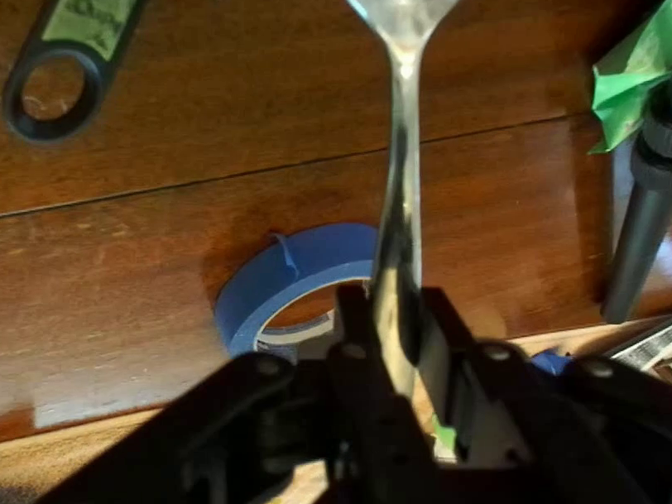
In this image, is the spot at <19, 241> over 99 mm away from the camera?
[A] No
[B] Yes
B
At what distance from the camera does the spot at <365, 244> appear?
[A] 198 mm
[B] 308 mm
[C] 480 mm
B
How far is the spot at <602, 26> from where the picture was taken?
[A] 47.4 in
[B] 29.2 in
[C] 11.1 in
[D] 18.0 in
C
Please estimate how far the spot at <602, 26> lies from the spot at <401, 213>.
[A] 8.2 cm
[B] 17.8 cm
B
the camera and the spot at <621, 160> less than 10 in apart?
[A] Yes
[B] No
B
